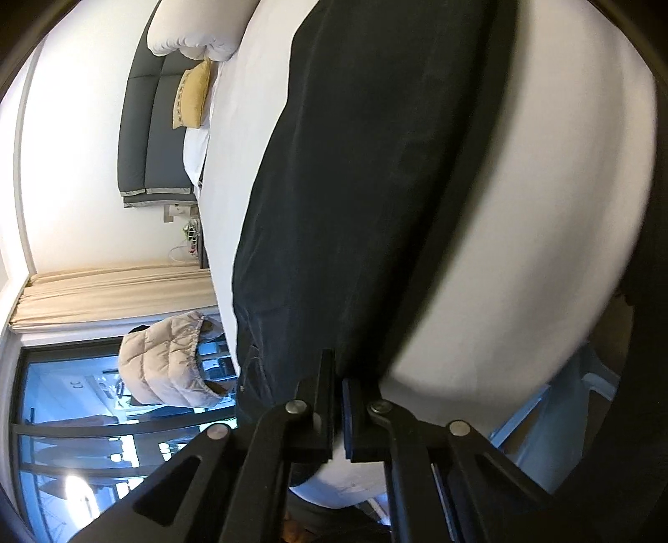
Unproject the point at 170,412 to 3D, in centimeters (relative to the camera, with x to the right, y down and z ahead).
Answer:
(-99.6, 75.2, 119.5)

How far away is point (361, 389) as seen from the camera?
9.2cm

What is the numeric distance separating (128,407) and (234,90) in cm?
262.4

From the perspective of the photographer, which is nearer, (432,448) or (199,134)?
(432,448)

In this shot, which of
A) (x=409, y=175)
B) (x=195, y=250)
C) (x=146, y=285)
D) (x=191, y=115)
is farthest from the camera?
(x=195, y=250)

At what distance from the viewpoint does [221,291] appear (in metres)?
0.625

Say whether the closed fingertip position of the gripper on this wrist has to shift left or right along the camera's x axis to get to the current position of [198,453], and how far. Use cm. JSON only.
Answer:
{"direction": "left", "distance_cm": 3.9}

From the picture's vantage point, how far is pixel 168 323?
43.61 inches

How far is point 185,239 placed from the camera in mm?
1880

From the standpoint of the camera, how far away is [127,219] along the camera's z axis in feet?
4.922

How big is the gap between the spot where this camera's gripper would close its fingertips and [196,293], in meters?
1.821

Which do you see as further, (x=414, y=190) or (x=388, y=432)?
(x=414, y=190)

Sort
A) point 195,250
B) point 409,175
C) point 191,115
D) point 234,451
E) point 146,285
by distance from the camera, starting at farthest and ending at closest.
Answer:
point 195,250, point 146,285, point 191,115, point 409,175, point 234,451

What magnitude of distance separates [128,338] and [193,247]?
1008 millimetres

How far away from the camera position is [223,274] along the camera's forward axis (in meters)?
0.592

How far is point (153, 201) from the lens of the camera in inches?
58.99

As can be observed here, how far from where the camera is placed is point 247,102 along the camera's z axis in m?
0.365

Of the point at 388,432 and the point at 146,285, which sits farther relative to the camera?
the point at 146,285

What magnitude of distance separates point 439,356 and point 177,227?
221.5cm

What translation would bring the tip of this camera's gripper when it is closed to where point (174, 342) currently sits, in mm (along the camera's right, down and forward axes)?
(-822, 242, 988)

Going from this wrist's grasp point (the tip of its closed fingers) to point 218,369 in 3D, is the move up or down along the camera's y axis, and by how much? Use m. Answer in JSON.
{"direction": "down", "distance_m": 0.491}

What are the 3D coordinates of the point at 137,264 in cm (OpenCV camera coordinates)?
(-162.9, -20.0, 166.4)

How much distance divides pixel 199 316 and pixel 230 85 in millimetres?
1085

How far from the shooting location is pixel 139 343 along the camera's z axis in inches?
41.22

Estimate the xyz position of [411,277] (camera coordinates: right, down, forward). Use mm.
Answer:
(33, -5, 107)

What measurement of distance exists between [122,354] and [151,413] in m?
0.436
